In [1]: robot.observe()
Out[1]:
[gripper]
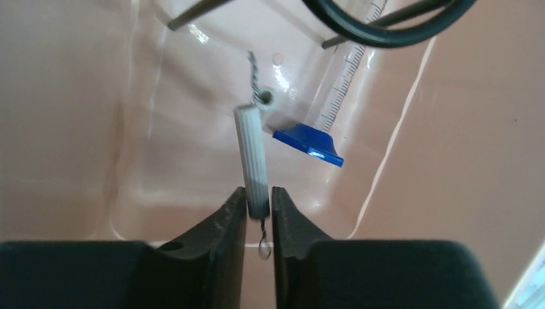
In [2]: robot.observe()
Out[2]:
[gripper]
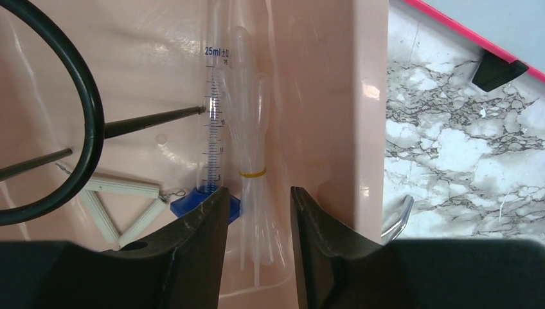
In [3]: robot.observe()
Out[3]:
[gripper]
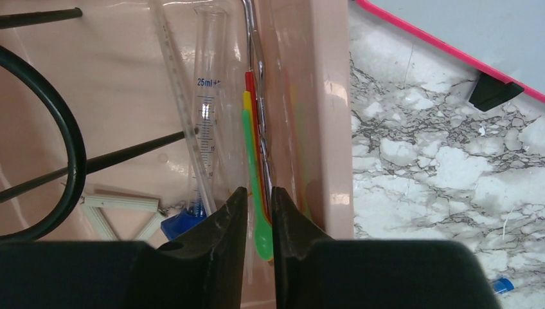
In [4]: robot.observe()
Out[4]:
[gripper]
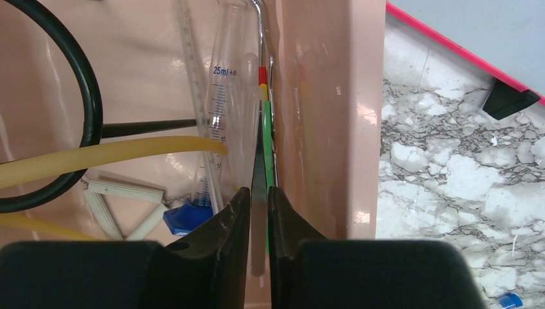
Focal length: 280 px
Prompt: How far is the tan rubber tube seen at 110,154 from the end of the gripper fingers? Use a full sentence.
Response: The tan rubber tube seen at 110,154 is located 75 millimetres from the end effector's fingertips.

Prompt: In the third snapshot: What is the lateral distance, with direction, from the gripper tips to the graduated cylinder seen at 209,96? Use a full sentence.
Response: Relative to the jaws, the side-to-side position of the graduated cylinder seen at 209,96 is 39 millimetres to the left.

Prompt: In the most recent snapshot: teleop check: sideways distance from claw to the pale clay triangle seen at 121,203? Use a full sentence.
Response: Laterally, the pale clay triangle seen at 121,203 lies away from the gripper tips by 122 millimetres to the left.

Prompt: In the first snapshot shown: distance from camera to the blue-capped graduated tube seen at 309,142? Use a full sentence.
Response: Looking through the camera, the blue-capped graduated tube seen at 309,142 is about 186 millimetres away.

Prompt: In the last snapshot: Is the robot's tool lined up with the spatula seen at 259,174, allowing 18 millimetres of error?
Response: nope

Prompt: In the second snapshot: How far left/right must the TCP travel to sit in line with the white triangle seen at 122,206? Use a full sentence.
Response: I need to move sideways to line up with the white triangle seen at 122,206, and the move is 119 millimetres to the left.

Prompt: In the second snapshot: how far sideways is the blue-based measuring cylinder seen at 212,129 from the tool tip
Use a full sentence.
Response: Laterally, the blue-based measuring cylinder seen at 212,129 lies away from the gripper tips by 38 millimetres to the left.

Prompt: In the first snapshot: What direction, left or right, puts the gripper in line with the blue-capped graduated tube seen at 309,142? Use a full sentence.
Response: The lateral correction needed for the blue-capped graduated tube seen at 309,142 is to the right.

